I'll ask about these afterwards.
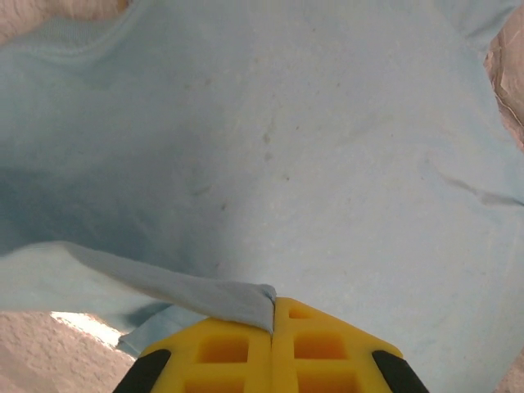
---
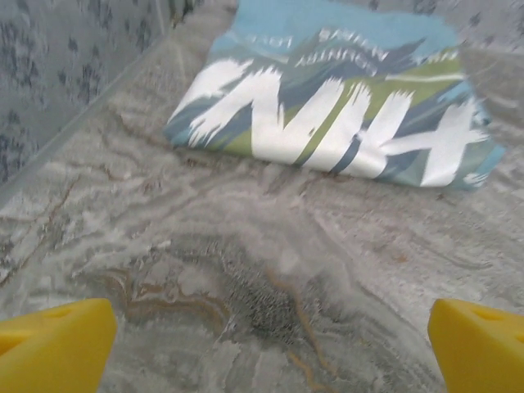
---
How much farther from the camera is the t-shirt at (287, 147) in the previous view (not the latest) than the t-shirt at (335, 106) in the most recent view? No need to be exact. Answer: 34 millimetres.
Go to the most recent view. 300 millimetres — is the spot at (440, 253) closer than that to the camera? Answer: Yes.
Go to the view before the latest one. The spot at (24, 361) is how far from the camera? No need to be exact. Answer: 211 millimetres.
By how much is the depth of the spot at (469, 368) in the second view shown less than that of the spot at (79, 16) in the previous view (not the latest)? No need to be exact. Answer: 115 millimetres.
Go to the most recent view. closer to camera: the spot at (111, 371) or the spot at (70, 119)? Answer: The spot at (111, 371).
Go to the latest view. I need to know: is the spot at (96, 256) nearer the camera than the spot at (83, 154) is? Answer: Yes.
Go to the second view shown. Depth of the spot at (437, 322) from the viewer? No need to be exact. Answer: 90 millimetres.
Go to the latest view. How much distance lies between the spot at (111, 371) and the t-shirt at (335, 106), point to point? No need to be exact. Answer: 203 millimetres.
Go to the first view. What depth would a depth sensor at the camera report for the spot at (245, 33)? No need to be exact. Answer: 232 millimetres.
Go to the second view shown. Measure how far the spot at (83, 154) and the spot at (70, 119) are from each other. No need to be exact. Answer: 117 millimetres.
